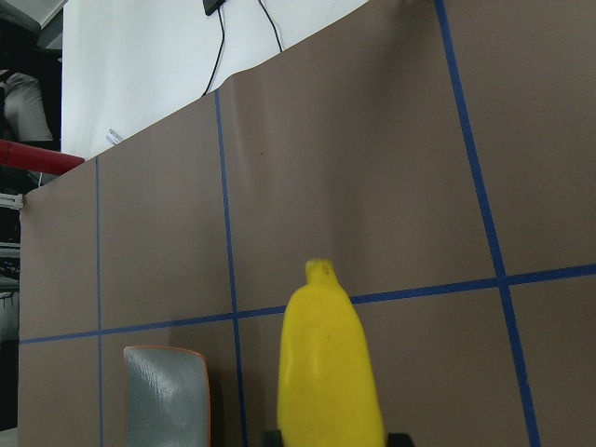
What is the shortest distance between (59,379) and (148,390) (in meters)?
0.435

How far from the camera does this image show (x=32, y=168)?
44.78 inches

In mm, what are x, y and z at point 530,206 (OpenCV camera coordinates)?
(246, -17, 456)

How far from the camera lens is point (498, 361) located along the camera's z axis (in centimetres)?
45.9

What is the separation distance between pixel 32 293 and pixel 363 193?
986 mm

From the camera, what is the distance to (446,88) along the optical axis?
522 mm

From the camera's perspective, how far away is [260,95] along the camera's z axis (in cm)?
70.7

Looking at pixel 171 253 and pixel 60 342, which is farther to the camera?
pixel 60 342

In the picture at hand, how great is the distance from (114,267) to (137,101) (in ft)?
1.506

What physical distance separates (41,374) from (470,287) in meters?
1.049

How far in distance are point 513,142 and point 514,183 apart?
0.046m

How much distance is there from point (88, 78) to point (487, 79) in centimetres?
119.1

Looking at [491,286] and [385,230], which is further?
[385,230]

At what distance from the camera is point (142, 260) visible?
2.801ft

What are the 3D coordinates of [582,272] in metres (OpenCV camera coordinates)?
(0.280, 0.050, 0.422)

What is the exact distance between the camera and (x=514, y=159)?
469mm

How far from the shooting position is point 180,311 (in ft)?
2.532

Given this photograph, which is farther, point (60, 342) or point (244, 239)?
point (60, 342)

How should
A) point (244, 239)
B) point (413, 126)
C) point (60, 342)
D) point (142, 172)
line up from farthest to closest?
point (60, 342), point (142, 172), point (244, 239), point (413, 126)

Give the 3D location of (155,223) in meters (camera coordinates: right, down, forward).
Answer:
(-0.278, 0.004, 0.841)

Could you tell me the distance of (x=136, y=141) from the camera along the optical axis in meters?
0.910

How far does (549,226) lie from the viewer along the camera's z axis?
44.3 centimetres

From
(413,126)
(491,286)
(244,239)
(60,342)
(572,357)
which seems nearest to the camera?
(572,357)
